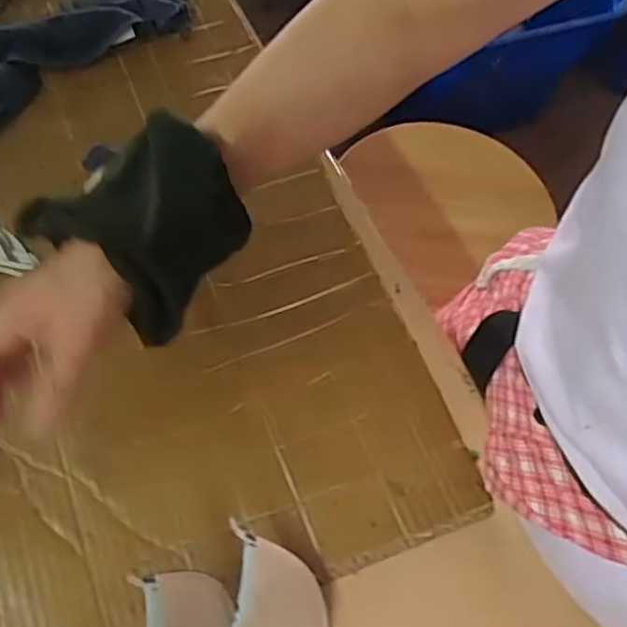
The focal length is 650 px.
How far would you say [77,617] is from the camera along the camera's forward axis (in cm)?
41.3

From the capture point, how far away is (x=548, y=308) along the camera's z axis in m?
0.36

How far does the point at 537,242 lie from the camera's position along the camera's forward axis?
20.93 inches

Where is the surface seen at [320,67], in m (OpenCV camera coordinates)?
(0.003, -0.136, 0.368)

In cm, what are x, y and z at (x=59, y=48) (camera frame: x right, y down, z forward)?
(-24.1, -25.2, 60.7)

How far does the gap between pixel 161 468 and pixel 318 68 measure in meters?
0.29

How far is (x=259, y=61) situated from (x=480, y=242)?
499 millimetres

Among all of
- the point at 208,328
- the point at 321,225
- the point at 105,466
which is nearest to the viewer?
the point at 105,466

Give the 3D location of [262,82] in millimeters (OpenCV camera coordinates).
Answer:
(-30, -132, 376)

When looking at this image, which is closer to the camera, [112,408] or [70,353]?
[70,353]

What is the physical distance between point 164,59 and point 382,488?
456mm

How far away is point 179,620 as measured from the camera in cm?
37.1

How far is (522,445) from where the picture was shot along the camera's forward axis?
1.302 ft

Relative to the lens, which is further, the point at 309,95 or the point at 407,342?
the point at 407,342

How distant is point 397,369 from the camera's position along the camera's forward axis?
0.52 meters

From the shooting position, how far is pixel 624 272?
0.27m

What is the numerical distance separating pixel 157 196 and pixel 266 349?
0.21m

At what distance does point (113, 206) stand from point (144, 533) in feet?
0.79

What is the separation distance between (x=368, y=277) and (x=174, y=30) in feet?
1.07

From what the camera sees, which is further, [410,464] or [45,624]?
[410,464]

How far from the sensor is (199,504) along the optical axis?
0.46m

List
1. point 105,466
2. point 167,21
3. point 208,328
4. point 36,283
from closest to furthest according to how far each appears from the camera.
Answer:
point 36,283 < point 105,466 < point 208,328 < point 167,21

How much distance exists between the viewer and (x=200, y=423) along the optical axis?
0.48 m
